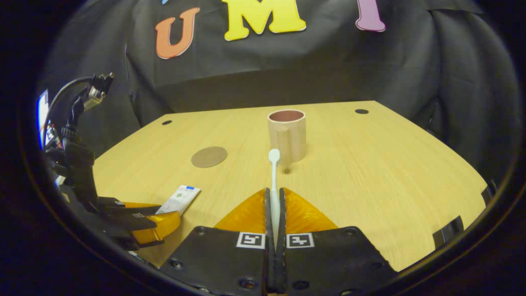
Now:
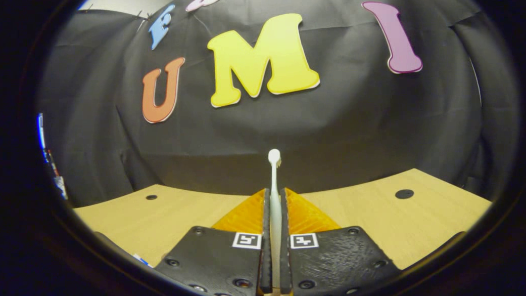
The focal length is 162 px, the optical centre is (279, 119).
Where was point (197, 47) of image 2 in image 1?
[210, 0]
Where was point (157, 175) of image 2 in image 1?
[168, 104]
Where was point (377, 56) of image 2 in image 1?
[349, 16]
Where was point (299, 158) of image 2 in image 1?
[288, 74]
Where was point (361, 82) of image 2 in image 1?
[334, 31]
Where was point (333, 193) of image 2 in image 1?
[310, 103]
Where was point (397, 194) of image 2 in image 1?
[358, 111]
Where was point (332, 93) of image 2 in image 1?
[314, 35]
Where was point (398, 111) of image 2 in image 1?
[359, 53]
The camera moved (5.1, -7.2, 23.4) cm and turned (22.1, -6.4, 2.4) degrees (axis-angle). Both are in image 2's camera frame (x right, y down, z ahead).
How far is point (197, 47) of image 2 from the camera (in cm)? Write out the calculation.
Match in image 1: (210, 0)
Lens distortion: too large to triangulate
Depth by eye ≈ 53.7 cm
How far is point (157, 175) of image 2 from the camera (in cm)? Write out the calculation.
Match in image 1: (168, 104)
Lens distortion: too large to triangulate
Depth by eye ≈ 55.1 cm
